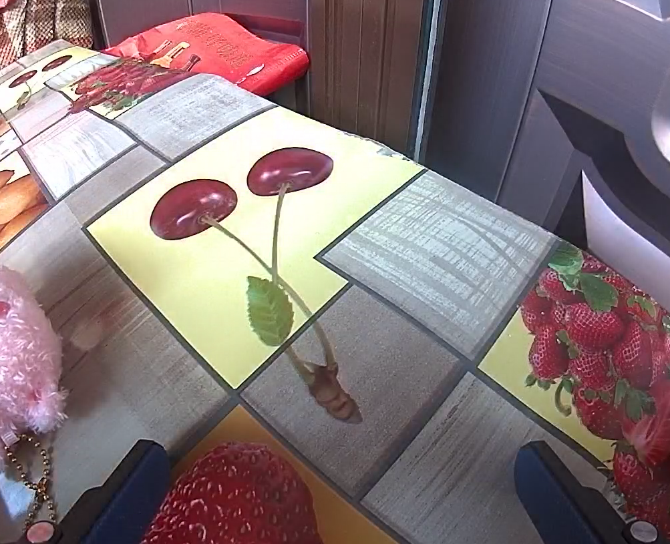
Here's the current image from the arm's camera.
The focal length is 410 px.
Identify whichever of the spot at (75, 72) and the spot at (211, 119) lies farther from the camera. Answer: the spot at (75, 72)
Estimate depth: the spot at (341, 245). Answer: ~15.6cm
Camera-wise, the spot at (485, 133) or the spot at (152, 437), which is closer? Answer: the spot at (152, 437)
